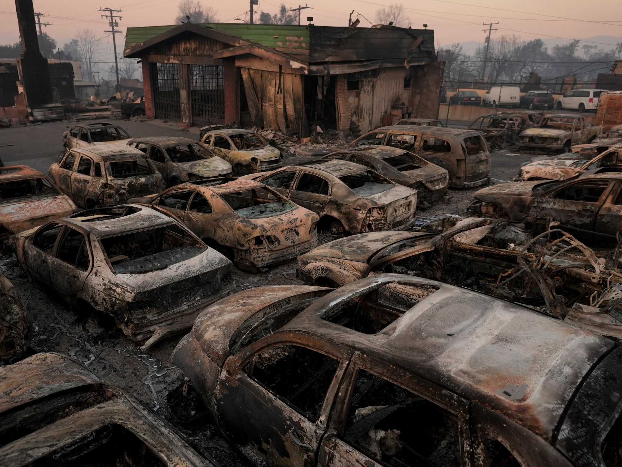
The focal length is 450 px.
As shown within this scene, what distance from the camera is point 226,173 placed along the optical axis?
10947mm

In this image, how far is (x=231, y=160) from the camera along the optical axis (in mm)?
12201

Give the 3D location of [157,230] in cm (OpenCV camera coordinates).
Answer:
(-216, -4, 619)

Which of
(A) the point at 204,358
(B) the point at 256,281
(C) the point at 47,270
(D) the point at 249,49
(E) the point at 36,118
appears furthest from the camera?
(E) the point at 36,118

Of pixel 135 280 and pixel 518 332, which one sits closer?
pixel 518 332

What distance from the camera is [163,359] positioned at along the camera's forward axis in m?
4.97

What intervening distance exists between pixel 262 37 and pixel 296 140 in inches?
167

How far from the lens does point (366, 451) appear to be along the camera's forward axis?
8.25 ft

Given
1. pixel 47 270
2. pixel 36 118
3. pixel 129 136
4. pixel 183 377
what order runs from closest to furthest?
pixel 183 377, pixel 47 270, pixel 129 136, pixel 36 118

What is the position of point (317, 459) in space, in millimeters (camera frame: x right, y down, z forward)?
(33, 1311, 2622)

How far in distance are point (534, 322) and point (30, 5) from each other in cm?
3194

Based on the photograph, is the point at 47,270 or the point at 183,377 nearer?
the point at 183,377

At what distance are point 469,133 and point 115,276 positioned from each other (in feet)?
32.2

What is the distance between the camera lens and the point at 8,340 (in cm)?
412

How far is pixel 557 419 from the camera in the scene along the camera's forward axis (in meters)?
2.05

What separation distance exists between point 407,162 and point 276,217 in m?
5.01

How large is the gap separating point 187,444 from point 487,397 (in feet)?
5.35

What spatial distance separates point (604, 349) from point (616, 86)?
41.1 m

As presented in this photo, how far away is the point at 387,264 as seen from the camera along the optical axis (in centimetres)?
512

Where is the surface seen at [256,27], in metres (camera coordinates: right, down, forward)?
(-2.23, -8.30, 17.99)

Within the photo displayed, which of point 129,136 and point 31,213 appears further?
point 129,136

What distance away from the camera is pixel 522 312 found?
2.90 m

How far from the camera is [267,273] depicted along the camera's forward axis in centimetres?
703
